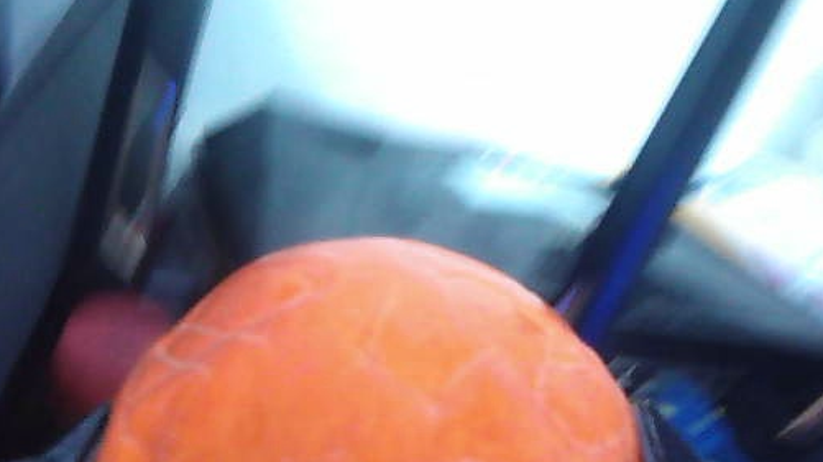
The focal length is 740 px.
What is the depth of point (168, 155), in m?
0.234
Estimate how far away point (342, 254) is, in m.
0.101
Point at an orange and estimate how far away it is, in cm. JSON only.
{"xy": [365, 390], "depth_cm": 7.8}
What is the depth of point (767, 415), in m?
0.302
